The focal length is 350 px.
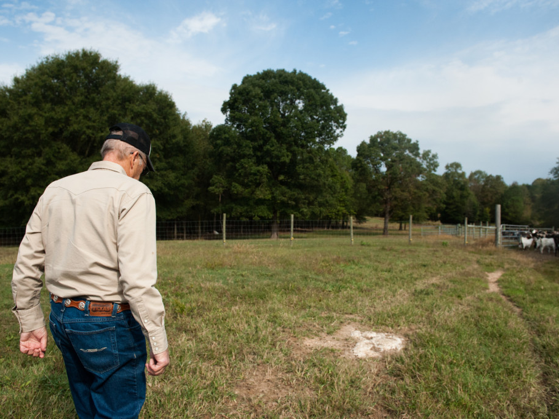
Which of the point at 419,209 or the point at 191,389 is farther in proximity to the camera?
the point at 419,209

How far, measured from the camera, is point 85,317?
162cm

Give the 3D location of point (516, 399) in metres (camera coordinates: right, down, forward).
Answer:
(2.01, 1.62, 3.02)

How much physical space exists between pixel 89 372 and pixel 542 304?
7.15 metres

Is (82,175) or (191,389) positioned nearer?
(82,175)

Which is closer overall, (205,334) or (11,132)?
(205,334)

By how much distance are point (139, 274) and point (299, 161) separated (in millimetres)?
25390

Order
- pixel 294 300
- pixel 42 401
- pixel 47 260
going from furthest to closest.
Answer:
pixel 294 300, pixel 42 401, pixel 47 260

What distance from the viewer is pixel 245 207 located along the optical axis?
2635cm

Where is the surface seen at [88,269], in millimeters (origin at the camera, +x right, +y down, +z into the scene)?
(-899, 282, 1639)

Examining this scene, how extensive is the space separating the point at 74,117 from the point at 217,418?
2473cm

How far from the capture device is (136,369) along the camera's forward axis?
173 cm

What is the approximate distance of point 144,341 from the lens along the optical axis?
1788 millimetres

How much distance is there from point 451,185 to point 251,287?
73743 millimetres

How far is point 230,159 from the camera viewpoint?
87.6 feet

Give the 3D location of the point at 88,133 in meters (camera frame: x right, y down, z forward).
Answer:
(-12.21, -4.90, 22.35)

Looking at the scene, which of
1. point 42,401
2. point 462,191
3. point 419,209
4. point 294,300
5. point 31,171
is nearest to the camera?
point 42,401

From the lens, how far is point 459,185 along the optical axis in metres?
71.6

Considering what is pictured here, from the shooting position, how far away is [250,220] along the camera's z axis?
2637 centimetres

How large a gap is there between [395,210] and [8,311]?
3952cm

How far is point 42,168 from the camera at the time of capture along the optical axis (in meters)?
21.1

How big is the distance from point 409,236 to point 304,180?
9.61 metres

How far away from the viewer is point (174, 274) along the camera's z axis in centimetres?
727
